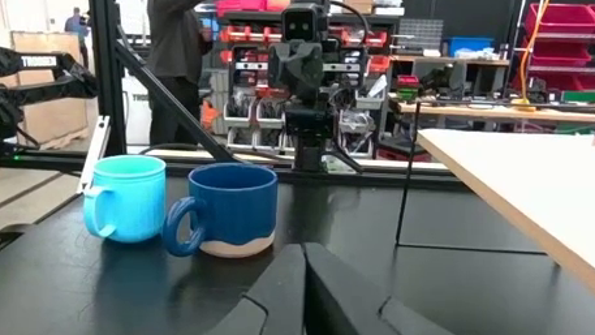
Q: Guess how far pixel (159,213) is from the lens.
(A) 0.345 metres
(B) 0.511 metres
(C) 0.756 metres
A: B
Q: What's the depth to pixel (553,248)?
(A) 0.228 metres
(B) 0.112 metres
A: A
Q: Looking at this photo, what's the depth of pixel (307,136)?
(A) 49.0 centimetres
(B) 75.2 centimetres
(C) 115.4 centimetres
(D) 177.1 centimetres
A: B
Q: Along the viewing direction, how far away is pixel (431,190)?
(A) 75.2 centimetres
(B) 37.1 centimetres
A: A
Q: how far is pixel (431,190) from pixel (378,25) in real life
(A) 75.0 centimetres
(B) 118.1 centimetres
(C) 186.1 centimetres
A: C
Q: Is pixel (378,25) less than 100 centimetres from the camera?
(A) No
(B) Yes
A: A
